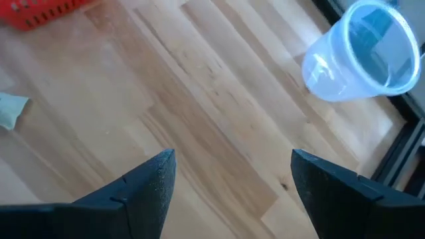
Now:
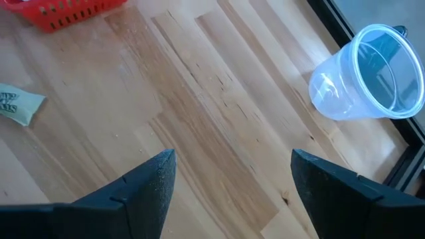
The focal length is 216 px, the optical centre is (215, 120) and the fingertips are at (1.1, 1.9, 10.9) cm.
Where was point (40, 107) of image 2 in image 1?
[24, 109]
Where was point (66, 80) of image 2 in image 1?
[50, 79]
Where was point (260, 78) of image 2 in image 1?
[251, 63]
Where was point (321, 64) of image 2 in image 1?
[312, 45]
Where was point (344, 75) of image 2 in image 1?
[337, 55]
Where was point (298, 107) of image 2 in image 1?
[292, 91]
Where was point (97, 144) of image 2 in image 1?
[88, 143]
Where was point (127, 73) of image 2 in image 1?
[113, 68]
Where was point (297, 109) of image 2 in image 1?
[291, 93]
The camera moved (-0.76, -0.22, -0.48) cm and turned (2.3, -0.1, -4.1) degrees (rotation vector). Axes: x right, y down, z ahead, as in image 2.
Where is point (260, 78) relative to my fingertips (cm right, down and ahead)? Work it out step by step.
Match in image 1: (251, 63)
Lens distortion: small
With the camera's turn undone = (251, 63) rotated by (-2.3, 0.1, 4.1) degrees = (255, 75)
Parallax in x = 255 − 260 = -5 px, too small to triangulate
Depth ≈ 27.5 cm
Right of the camera = (x − centre x) × depth / focal length = (260 − 215) × 27.5 / 216 = 5.7 cm
Down from the camera = (y − centre y) × depth / focal length = (78 − 120) × 27.5 / 216 = -5.3 cm
Offset = (right, down, depth) − fingertips = (5.7, -5.3, 27.5) − (1.1, 1.9, 10.9) = (4.6, -7.2, 16.6) cm
Between the fingers? no
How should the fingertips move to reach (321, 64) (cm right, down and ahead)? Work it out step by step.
Match in image 1: (312, 45)
Lens distortion: small
With the camera's turn undone = (312, 45) rotated by (-2.3, 0.1, 4.1) degrees = (316, 62)
Parallax in x = 316 − 321 = -5 px, too small to triangulate
Depth ≈ 27.8 cm
Right of the camera = (x − centre x) × depth / focal length = (321 − 215) × 27.8 / 216 = 13.6 cm
Down from the camera = (y − centre y) × depth / focal length = (64 − 120) × 27.8 / 216 = -7.2 cm
Offset = (right, down, depth) − fingertips = (13.6, -7.2, 27.8) − (1.1, 1.9, 10.9) = (12.5, -9.1, 16.9) cm
Between the fingers? no
